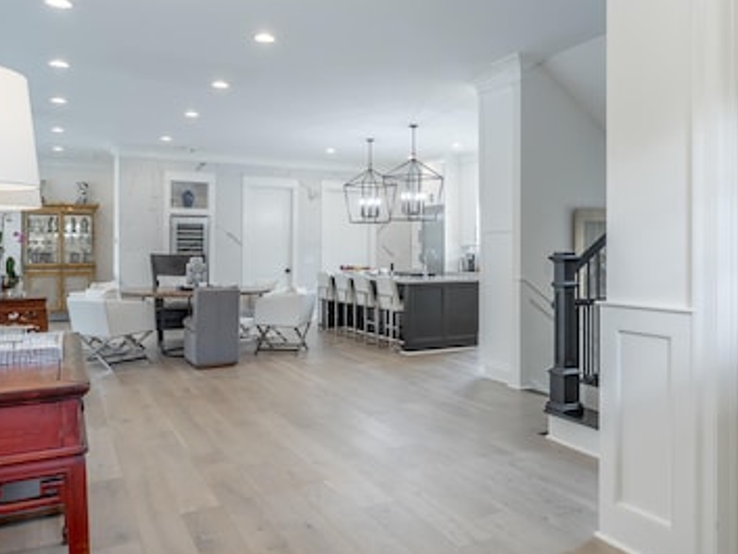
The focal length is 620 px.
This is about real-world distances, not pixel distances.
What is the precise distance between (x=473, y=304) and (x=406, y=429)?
3.97 meters

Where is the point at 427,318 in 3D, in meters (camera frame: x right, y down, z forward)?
(0.76, 0.52, 7.71)

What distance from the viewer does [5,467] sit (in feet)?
5.35

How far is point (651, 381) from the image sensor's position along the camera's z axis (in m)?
2.34

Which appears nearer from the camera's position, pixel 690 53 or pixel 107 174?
pixel 690 53

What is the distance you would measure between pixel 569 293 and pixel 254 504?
2.22 m

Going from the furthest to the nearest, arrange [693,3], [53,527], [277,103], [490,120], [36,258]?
[36,258], [277,103], [490,120], [53,527], [693,3]

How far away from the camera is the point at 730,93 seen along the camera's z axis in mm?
2054

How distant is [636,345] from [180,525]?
215cm

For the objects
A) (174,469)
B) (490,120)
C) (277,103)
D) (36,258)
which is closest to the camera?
(174,469)

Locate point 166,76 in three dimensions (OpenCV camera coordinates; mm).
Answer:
(-1906, -1928, 6184)

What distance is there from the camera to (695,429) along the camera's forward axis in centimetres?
215

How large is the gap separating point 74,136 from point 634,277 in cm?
899

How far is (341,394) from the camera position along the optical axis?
5.45m

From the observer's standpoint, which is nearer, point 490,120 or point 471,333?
point 490,120

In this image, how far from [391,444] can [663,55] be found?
2767mm

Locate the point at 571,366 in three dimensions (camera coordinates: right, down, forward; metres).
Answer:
(1.31, 0.58, 3.89)

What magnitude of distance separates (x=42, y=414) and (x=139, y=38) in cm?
421

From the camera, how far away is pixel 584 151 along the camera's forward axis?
5.88m

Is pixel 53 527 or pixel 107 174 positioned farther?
pixel 107 174

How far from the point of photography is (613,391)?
2.51m

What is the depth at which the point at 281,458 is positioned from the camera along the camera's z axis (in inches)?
150

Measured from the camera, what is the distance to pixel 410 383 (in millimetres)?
5799
